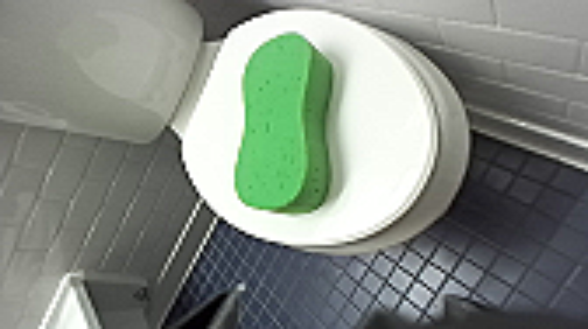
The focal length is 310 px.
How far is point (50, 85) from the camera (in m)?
0.536
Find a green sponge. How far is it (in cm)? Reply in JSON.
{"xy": [281, 173], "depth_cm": 36.6}
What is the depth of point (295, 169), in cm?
35.6
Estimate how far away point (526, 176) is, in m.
0.646
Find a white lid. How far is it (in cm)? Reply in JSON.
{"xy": [383, 120], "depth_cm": 36.8}
